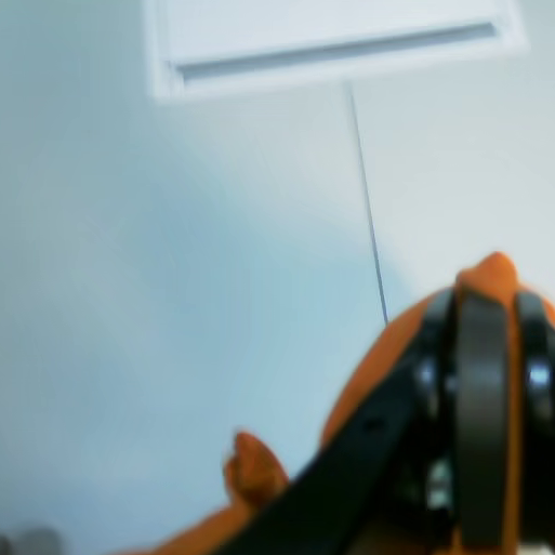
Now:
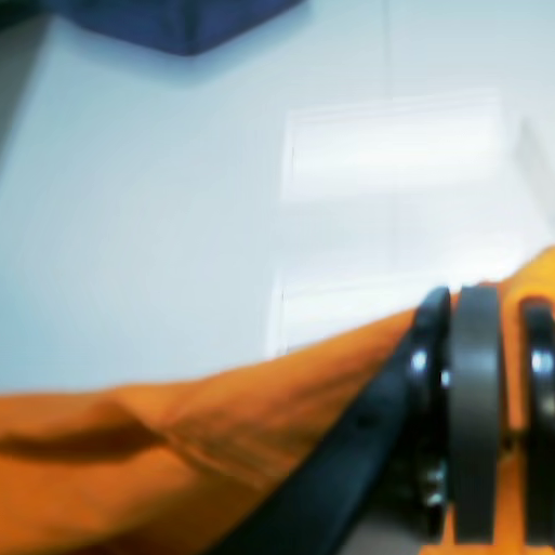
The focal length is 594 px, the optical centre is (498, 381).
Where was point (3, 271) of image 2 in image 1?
out of view
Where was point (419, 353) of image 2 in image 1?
on the gripper
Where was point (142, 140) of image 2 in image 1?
out of view
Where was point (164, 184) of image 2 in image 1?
out of view
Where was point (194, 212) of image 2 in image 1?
out of view
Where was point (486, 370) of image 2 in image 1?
moved
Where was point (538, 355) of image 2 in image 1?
on the gripper
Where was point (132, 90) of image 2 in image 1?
out of view
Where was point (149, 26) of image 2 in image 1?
out of view
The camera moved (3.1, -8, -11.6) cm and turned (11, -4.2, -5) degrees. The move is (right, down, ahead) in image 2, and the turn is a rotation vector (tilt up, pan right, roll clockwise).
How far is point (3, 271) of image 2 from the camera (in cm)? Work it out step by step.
Match in image 1: out of view, so can't triangulate
Depth ≈ 55.6 cm
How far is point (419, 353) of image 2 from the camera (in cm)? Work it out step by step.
Match in image 1: it moves with the camera, so can't triangulate
Depth ≈ 9.6 cm
